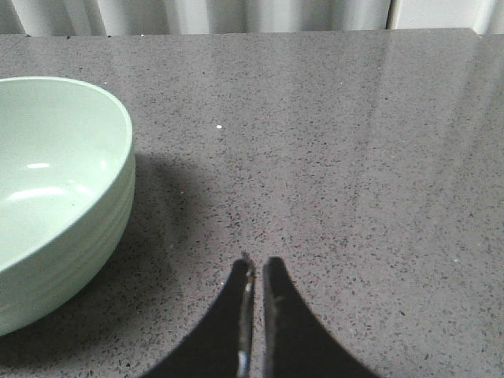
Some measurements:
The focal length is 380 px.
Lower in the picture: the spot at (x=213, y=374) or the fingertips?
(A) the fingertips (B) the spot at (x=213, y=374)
B
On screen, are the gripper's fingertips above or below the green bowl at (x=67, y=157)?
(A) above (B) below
B
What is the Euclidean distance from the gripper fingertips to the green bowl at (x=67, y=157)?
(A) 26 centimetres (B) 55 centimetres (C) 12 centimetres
A
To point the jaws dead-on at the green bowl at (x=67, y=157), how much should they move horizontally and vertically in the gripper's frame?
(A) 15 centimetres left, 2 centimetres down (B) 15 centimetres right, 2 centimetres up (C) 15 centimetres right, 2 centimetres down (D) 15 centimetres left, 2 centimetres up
A
